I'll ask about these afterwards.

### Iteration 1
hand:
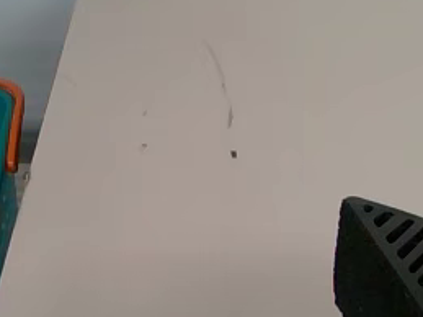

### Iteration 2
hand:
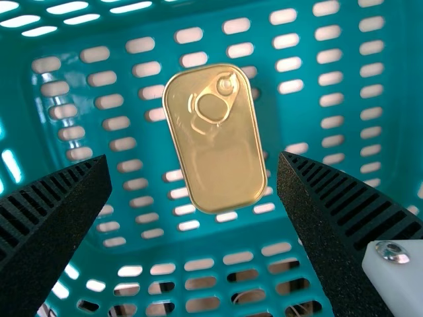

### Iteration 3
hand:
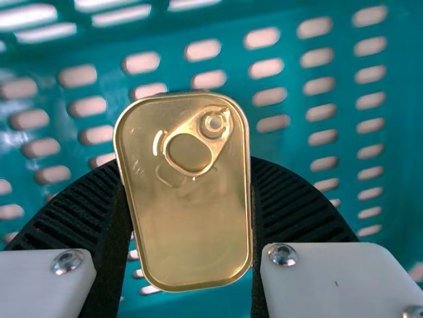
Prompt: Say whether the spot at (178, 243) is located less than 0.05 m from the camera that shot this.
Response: no

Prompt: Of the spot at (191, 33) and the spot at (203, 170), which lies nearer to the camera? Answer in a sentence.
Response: It looks like the spot at (203, 170) is nearer.

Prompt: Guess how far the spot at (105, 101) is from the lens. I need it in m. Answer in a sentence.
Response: That's 0.151 m.

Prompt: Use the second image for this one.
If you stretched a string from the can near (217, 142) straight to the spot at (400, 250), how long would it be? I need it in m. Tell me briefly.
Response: Around 0.117 m.

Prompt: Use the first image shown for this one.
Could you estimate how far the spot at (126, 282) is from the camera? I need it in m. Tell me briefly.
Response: Looks like 0.341 m.

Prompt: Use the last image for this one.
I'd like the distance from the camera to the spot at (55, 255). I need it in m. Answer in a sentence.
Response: The camera is 0.069 m from the spot at (55, 255).

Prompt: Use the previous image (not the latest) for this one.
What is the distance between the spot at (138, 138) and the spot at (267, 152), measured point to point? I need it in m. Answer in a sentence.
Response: It comes to 0.110 m.

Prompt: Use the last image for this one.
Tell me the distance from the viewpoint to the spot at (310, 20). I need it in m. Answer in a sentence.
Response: It's roughly 0.149 m from the lens.

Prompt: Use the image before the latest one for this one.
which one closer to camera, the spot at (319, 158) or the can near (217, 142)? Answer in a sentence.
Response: The can near (217, 142) is in front.

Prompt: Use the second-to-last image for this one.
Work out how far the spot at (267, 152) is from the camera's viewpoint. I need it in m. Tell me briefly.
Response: 0.224 m or so.

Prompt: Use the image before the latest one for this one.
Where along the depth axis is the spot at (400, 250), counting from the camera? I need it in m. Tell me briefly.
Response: Somewhere near 0.063 m.

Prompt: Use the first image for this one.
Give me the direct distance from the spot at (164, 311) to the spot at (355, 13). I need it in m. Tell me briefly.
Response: Roughly 0.320 m in a straight line.

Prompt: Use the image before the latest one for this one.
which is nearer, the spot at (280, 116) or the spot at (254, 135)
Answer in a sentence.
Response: The spot at (254, 135) is nearer the lens.

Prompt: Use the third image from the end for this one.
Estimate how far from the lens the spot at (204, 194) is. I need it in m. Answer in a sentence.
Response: The camera is 0.388 m from the spot at (204, 194).

